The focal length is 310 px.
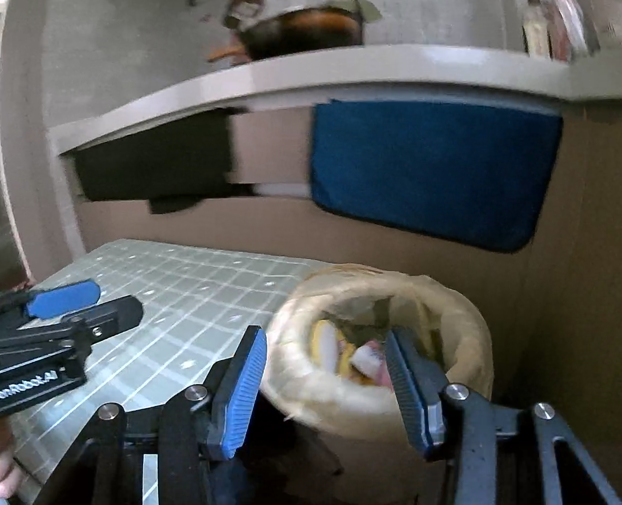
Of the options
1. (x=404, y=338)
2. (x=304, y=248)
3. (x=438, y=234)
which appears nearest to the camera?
(x=404, y=338)

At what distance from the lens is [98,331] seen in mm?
123

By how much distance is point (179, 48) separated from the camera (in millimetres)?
1058

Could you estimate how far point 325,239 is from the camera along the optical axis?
0.529 m

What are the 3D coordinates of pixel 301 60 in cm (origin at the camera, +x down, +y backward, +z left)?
(-28.2, -39.1, 1.6)

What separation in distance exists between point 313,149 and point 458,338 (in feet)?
1.120

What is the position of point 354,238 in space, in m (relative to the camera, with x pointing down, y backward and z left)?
(-0.024, -0.508, -0.072)

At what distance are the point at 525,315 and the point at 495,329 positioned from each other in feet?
0.201

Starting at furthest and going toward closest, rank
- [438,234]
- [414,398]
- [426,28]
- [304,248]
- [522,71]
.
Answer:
[426,28], [304,248], [438,234], [522,71], [414,398]

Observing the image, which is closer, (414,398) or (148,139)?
(414,398)

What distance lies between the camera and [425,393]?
0.075 meters

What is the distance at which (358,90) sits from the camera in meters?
0.425

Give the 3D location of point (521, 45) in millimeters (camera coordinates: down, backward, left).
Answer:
(-534, -514, -530)

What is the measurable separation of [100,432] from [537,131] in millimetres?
506

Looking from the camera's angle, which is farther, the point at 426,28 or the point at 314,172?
the point at 426,28

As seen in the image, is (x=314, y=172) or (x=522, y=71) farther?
(x=314, y=172)

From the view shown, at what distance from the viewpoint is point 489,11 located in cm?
61.5

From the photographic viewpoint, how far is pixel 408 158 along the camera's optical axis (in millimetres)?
415

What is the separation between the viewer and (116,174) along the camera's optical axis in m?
0.671

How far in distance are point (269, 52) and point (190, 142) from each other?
12.63 inches

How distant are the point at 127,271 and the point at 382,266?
0.503m

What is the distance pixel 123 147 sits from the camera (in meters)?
0.624

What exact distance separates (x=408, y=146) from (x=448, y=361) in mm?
295
